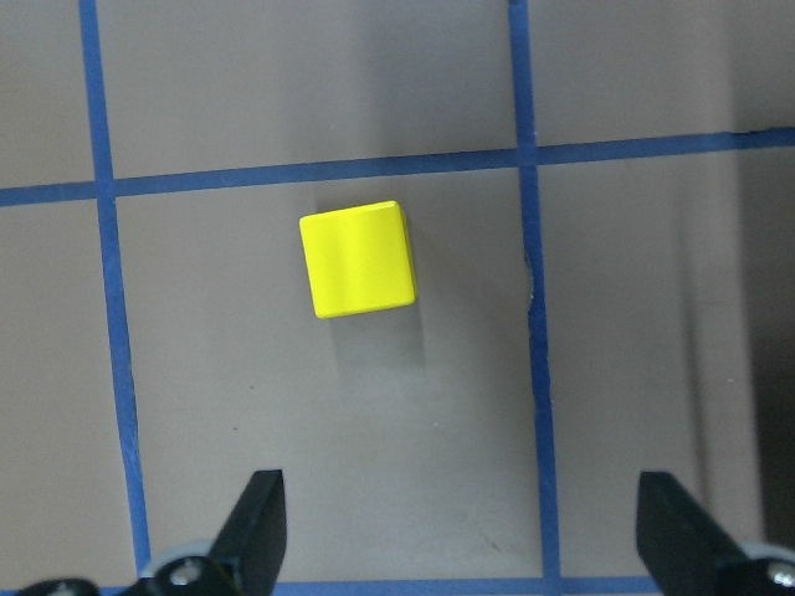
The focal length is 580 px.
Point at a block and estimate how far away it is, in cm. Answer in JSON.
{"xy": [357, 253], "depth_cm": 27.4}
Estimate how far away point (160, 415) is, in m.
0.336
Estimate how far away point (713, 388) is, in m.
0.315
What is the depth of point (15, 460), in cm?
34.4
